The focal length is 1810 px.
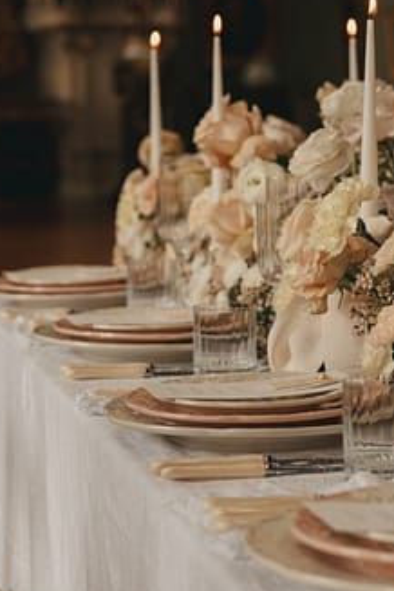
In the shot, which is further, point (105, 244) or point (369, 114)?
point (105, 244)

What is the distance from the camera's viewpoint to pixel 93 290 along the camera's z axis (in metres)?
3.89

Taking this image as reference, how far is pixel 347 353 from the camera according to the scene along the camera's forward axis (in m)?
2.64

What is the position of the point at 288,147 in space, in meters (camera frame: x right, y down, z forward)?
(0.17, -0.27, 3.28)

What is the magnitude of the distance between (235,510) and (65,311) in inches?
70.1

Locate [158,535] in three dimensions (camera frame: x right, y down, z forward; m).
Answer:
(-0.04, 0.27, 2.10)

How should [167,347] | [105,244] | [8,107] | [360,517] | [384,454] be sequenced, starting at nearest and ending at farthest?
[360,517] → [384,454] → [167,347] → [105,244] → [8,107]

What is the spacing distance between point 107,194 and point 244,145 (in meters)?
13.1

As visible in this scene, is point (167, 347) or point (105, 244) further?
point (105, 244)

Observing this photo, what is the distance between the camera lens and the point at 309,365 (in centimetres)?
270

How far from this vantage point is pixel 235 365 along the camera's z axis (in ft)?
9.30

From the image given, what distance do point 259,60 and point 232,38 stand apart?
1.23 ft

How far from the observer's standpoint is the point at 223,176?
11.0 ft

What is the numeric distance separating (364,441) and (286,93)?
44.3 ft

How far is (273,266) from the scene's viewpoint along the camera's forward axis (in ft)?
9.55

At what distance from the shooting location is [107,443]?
2.43 m

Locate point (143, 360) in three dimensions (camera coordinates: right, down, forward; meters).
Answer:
(-0.09, 0.11, 3.12)

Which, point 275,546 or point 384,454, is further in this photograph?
point 384,454

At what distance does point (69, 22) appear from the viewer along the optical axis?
16035mm

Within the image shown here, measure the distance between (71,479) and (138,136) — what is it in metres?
12.3

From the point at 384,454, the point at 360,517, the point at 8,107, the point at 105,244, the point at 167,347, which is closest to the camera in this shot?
the point at 360,517

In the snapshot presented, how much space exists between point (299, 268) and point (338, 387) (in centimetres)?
18

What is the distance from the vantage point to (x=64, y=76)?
16450 mm
